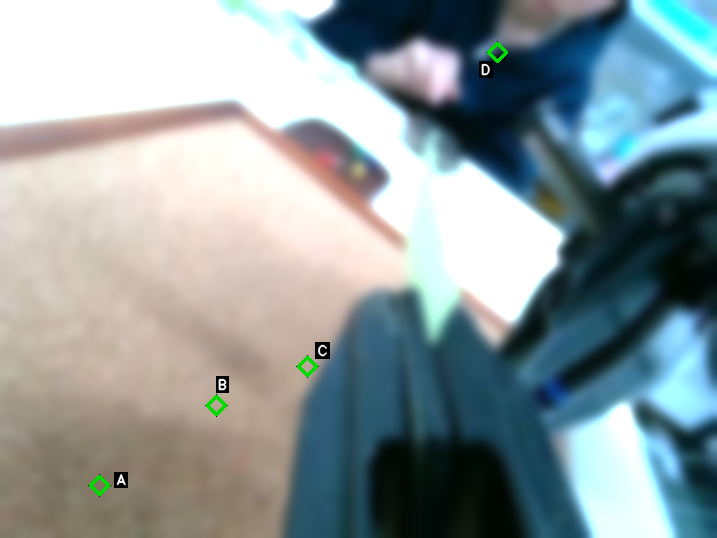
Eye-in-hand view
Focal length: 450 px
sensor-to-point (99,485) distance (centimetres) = 12
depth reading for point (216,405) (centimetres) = 15
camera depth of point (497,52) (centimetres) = 69
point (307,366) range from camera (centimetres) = 19
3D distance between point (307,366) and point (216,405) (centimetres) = 4
